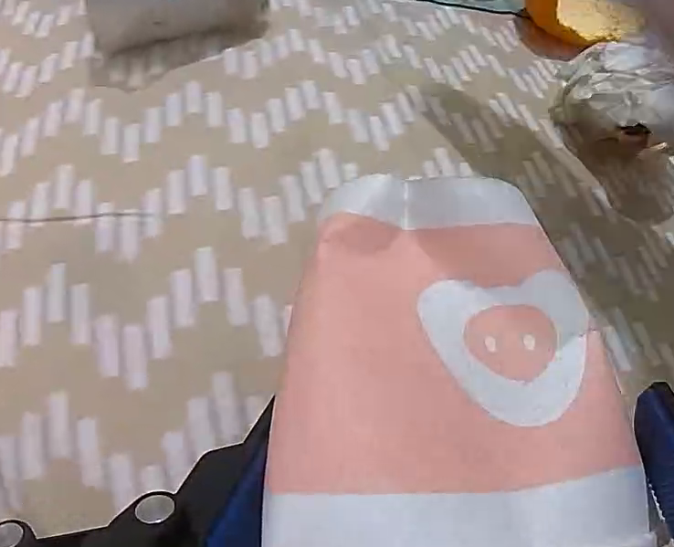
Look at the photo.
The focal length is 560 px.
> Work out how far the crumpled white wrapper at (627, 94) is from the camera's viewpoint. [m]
0.181 meters
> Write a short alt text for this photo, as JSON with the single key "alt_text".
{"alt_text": "A pink and white item with a white heart-like design, held by a gripper above a beige surface with white zigzag dashes."}
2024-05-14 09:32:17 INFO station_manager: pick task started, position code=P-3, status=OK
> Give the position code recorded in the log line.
P-3
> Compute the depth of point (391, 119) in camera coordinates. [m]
0.194 meters
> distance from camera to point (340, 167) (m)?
0.175 meters
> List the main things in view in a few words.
Pink-and-white item, gripper, patterned surface, crumpled white wrapper, orange object
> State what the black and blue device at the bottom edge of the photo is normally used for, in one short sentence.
It is a gripper, used for grasping and holding objects.
